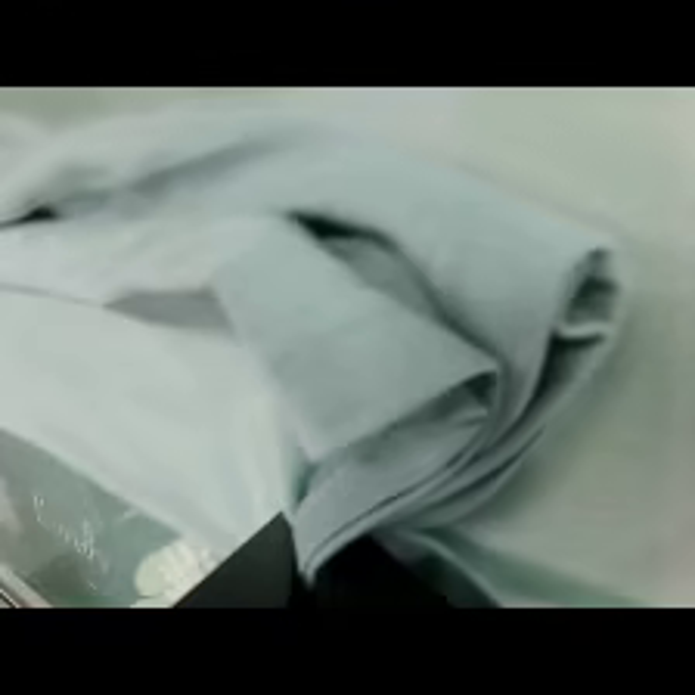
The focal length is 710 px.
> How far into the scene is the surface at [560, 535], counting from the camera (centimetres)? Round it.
Somewhere near 19 cm.
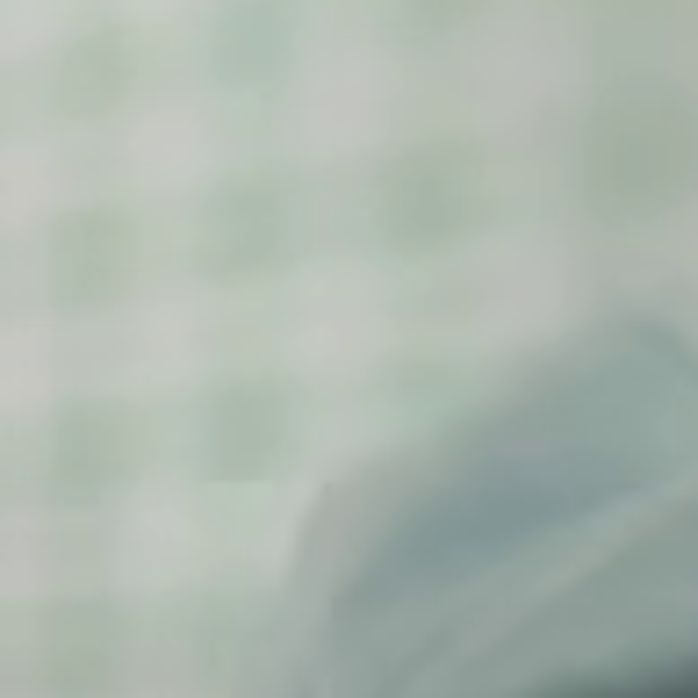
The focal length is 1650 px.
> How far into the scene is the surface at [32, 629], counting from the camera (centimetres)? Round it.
Somewhere near 68 cm.
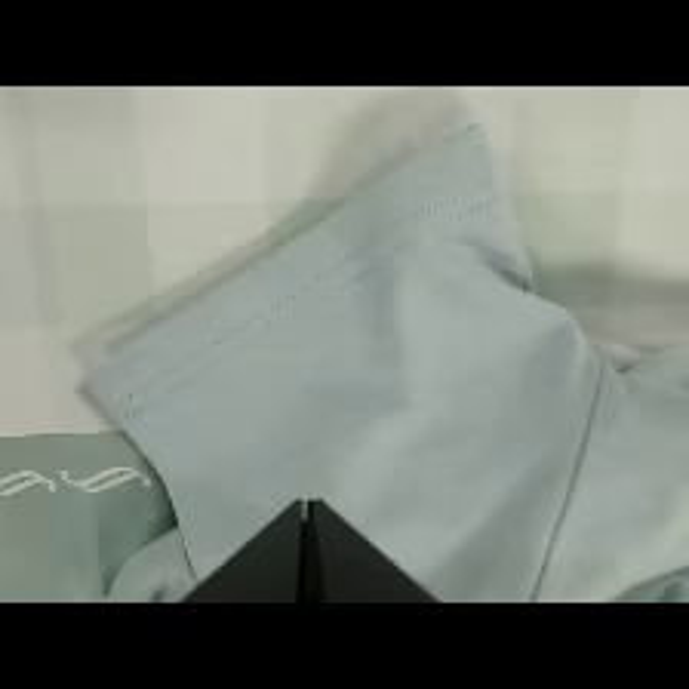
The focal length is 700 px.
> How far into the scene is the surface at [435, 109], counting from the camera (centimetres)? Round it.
Somewhere near 24 cm.
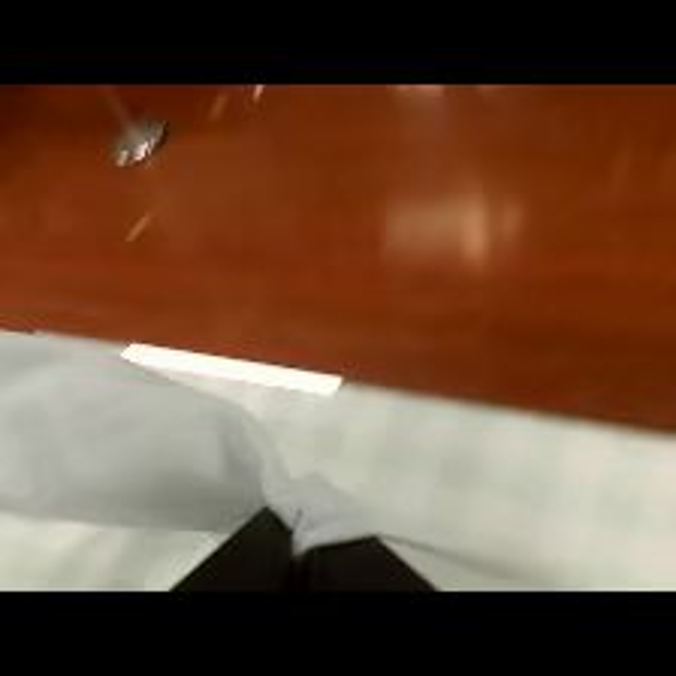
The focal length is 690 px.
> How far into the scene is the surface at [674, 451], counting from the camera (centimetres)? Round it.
Somewhere near 66 cm.
